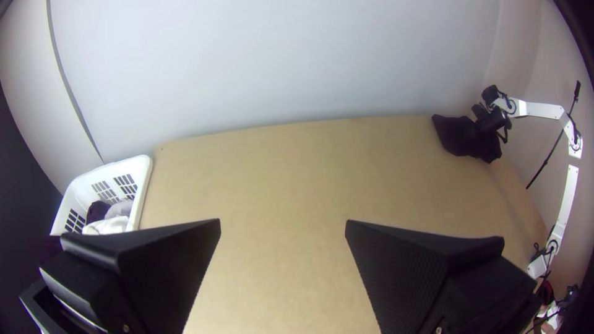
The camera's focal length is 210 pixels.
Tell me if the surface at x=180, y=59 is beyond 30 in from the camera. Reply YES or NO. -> NO
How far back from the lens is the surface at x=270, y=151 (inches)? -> 20.3 in
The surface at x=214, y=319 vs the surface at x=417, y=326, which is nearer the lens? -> the surface at x=417, y=326
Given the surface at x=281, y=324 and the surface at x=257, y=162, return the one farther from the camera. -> the surface at x=257, y=162
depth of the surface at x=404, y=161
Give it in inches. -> 19.2 in
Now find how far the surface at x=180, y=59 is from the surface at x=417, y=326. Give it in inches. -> 26.3 in
